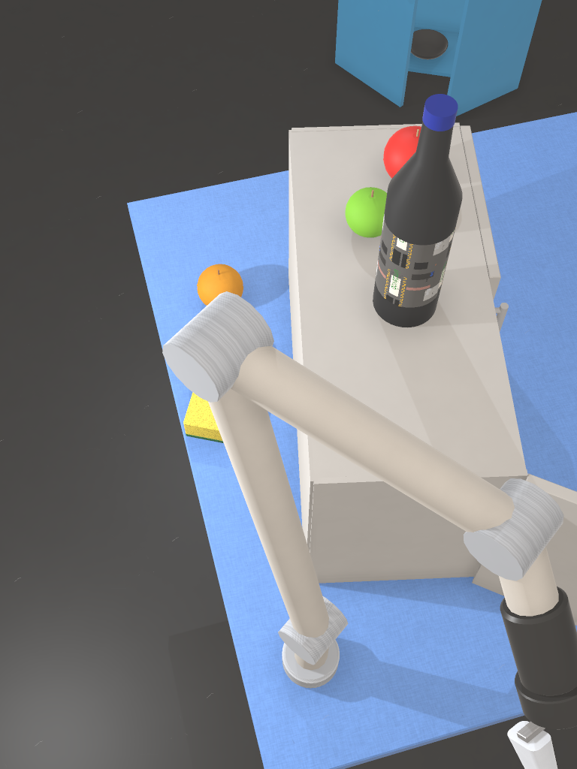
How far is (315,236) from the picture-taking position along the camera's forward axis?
113.5 centimetres

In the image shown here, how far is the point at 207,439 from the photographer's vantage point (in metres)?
1.353

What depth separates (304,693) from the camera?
116.9 cm

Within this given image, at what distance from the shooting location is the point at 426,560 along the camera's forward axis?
1.184 m

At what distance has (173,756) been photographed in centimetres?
190.4

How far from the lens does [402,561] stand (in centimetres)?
118.2

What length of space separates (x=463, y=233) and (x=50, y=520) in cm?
139.7

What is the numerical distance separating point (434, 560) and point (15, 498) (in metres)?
1.325

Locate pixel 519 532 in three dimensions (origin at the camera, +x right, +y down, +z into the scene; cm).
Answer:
(18.0, 11.5, 71.1)

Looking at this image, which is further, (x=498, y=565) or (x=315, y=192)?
(x=315, y=192)

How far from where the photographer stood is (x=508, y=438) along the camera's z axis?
39.02 inches

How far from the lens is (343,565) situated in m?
1.188

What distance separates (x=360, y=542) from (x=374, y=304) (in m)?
0.291

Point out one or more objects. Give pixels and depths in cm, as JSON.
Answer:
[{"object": "bottle", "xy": [419, 223], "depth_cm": 90.8}]

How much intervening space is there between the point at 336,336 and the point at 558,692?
1.526 feet

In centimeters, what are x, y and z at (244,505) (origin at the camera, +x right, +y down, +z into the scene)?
(-6.3, 17.2, 130.2)

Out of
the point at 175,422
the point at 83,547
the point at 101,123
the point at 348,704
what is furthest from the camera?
the point at 101,123

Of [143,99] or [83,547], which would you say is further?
[143,99]
